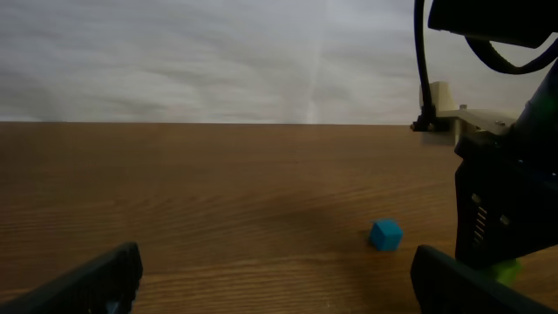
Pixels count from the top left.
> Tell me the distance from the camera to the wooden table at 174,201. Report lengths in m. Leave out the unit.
0.390
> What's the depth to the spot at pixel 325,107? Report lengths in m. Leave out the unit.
0.677
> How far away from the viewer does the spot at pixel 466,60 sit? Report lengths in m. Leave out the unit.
0.691
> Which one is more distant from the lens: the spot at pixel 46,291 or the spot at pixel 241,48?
spot at pixel 241,48
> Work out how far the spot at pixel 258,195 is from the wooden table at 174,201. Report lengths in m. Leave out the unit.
0.118
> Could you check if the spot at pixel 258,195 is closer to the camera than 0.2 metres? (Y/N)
N.
